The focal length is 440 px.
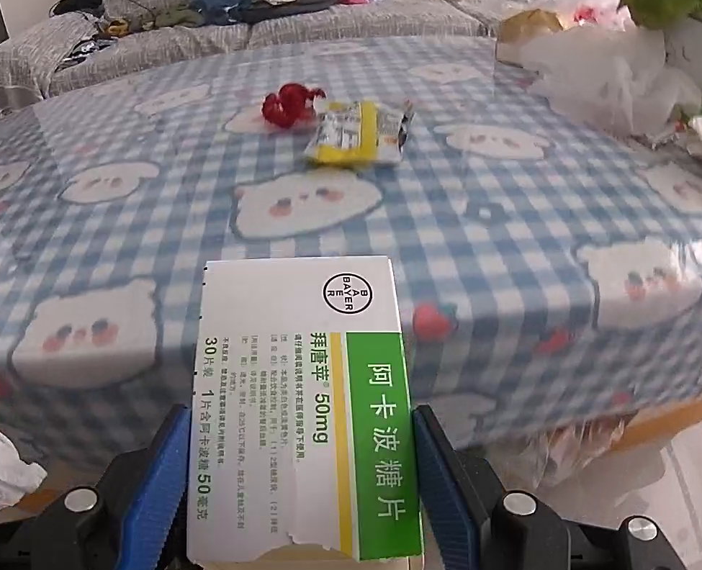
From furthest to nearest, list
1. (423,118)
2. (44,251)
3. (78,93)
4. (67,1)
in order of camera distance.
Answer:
(67,1) > (78,93) > (423,118) > (44,251)

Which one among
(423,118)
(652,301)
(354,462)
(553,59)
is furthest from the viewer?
(553,59)

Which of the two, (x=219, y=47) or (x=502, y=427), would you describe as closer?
(x=502, y=427)

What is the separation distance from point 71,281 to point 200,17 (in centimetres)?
124.7

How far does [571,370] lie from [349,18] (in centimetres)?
111.9

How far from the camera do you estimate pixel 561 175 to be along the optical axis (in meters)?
0.321

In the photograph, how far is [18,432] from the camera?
0.251 metres

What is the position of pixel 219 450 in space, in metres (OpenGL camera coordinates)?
(-0.035, -0.044, -0.109)

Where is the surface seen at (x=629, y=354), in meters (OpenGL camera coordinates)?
(0.197, -0.046, -0.266)

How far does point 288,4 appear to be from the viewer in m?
1.091

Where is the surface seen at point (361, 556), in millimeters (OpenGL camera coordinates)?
(4, -67, -96)

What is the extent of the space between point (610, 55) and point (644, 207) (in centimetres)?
25.2

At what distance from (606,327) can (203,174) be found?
0.311 meters

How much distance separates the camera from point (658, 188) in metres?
0.315

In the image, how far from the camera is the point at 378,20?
1059mm

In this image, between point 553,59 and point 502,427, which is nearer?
point 502,427

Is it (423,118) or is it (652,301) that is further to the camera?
(423,118)

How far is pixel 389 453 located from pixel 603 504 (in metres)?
0.663

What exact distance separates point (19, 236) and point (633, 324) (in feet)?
1.525

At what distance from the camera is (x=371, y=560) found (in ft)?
0.320

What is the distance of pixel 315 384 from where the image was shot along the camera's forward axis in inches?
4.77

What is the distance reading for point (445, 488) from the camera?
0.086 metres

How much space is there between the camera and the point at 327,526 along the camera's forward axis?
10.0 cm
